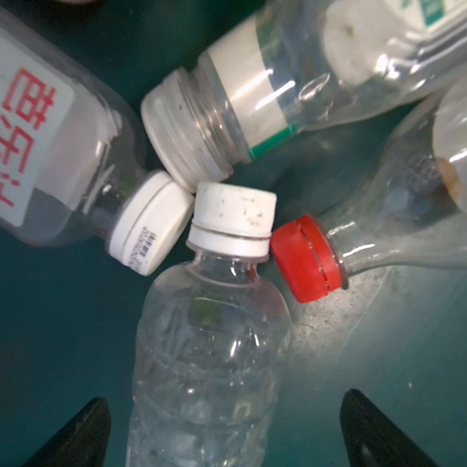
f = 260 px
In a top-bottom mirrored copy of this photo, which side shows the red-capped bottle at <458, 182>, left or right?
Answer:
right
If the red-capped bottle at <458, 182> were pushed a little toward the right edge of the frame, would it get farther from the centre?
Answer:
yes
